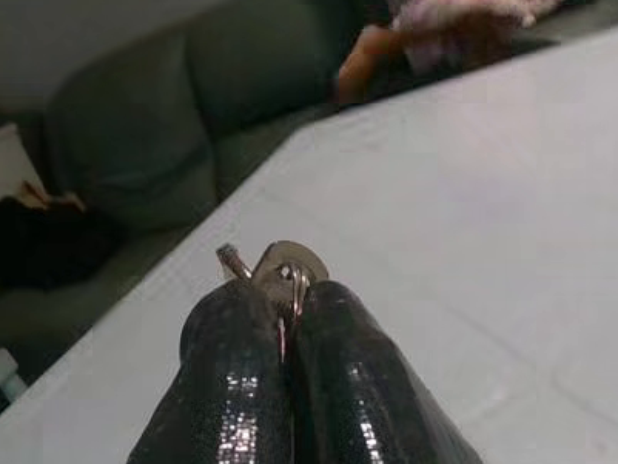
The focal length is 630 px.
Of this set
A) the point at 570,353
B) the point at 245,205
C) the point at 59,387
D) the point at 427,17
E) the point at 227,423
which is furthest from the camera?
the point at 427,17

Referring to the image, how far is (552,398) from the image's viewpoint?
0.235 meters

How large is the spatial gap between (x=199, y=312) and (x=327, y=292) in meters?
0.020

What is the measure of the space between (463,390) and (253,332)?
0.199 m

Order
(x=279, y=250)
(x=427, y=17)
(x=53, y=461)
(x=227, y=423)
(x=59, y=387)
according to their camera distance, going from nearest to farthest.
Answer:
(x=227, y=423), (x=279, y=250), (x=53, y=461), (x=59, y=387), (x=427, y=17)

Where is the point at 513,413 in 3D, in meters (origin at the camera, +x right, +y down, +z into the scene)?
(0.075, 0.067, 0.234)

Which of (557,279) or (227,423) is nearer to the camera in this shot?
(227,423)

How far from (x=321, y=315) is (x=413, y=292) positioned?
264 mm

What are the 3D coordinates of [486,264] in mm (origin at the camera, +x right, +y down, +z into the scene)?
(93, 18, 342)

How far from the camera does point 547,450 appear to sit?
214 mm

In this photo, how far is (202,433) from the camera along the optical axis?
2.43 inches

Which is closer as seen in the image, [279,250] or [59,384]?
[279,250]

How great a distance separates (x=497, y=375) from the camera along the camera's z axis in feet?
0.845

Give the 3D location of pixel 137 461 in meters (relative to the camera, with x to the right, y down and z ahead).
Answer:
(-0.018, 0.024, 0.063)

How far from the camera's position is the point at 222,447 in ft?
0.198

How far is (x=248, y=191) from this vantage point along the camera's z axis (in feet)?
2.149

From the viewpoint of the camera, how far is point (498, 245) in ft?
1.173

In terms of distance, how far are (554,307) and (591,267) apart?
3.5 cm

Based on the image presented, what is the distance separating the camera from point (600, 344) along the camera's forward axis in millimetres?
254

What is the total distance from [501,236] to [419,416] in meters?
0.314

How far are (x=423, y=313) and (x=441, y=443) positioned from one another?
0.257 metres

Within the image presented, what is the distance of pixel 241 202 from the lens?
0.631 meters

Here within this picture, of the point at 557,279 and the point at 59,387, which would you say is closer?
the point at 557,279
